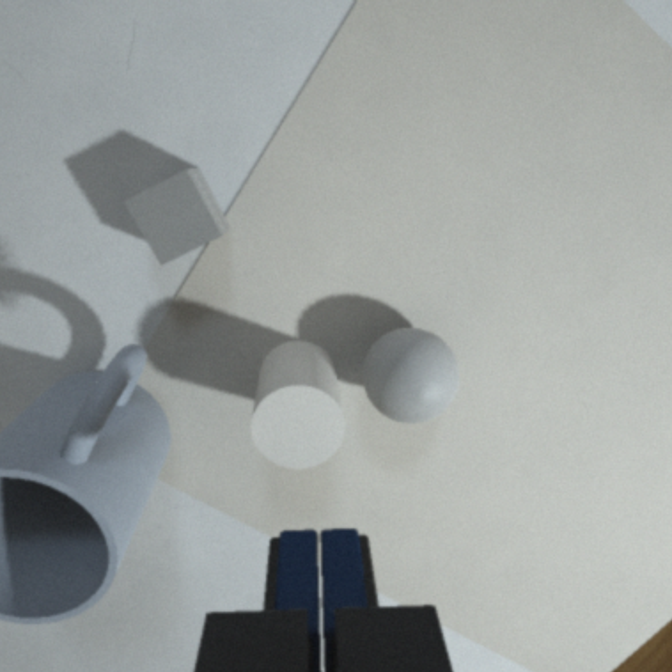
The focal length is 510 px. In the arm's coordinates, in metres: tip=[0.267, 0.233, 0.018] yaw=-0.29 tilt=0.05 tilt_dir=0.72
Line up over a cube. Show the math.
Cube: at (178, 215)
Spot straight below the gripper: (311, 430)
Offset right in the picture ≈ -0.047 m
Offset up in the picture ≈ 0.082 m
Picture right, in the arm's axes = (cos(yaw), sin(yaw)) = (cos(-0.29), sin(-0.29)) = (0.958, -0.286)
Picture up, in the arm's axes = (-sin(yaw), cos(yaw)) = (0.286, 0.958)
Move = offset right · picture right + offset up · picture up = -0.047 · (0.958, -0.286) + 0.082 · (0.286, 0.958) = (-0.022, 0.092) m
New position = tip + move = (0.267, 0.233) + (-0.022, 0.092) = (0.245, 0.325) m
Length of the move = √((-0.022)² + 0.092²) = 0.095 m
Already lined up (within 0.02 m)? 0.095 ≥ 0.02, so no
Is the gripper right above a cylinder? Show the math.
Cylinder: at (298, 406)
Spot straight below the gripper: (311, 430)
Offset right in the picture ≈ -0.004 m
Offset up in the picture ≈ 0.010 m
Picture right, in the arm's axes = (cos(yaw), sin(yaw)) = (cos(-0.29), sin(-0.29)) = (0.958, -0.286)
Picture up, in the arm's axes = (-sin(yaw), cos(yaw)) = (0.286, 0.958)
Move = offset right · picture right + offset up · picture up = -0.004 · (0.958, -0.286) + 0.010 · (0.286, 0.958) = (-0.001, 0.011) m
New position = tip + move = (0.267, 0.233) + (-0.001, 0.011) = (0.266, 0.244) m
Length of the move = √((-0.001)² + 0.011²) = 0.011 m
Lined up (within 0.02 m)? 0.011 < 0.02, so yes
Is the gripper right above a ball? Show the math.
Ball: at (410, 375)
Spot straight below the gripper: (311, 430)
Offset right in the picture ≈ 0.041 m
Offset up in the picture ≈ 0.017 m
Picture right, in the arm's axes = (cos(yaw), sin(yaw)) = (cos(-0.29), sin(-0.29)) = (0.958, -0.286)
Picture up, in the arm's axes = (-sin(yaw), cos(yaw)) = (0.286, 0.958)
Move = offset right · picture right + offset up · picture up = 0.041 · (0.958, -0.286) + 0.017 · (0.286, 0.958) = (0.044, 0.005) m
New position = tip + move = (0.267, 0.233) + (0.044, 0.005) = (0.311, 0.238) m
Length of the move = √(0.044² + 0.005²) = 0.044 m
Lined up (within 0.02 m)? 0.044 ≥ 0.02, so no
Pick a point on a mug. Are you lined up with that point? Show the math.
Mug: at (38, 527)
Spot straight below the gripper: (311, 430)
Offset right in the picture ≈ -0.123 m
Offset up in the picture ≈ -0.050 m
Picture right, in the arm's axes = (cos(yaw), sin(yaw)) = (cos(-0.29), sin(-0.29)) = (0.958, -0.286)
Picture up, in the arm's axes = (-sin(yaw), cos(yaw)) = (0.286, 0.958)
Move = offset right · picture right + offset up · picture up = -0.123 · (0.958, -0.286) + (-0.050) · (0.286, 0.958) = (-0.132, -0.013) m
New position = tip + move = (0.267, 0.233) + (-0.132, -0.013) = (0.135, 0.220) m
Length of the move = √((-0.132)² + (-0.013)²) = 0.133 m
Lined up (within 0.02 m)? 0.133 ≥ 0.02, so no
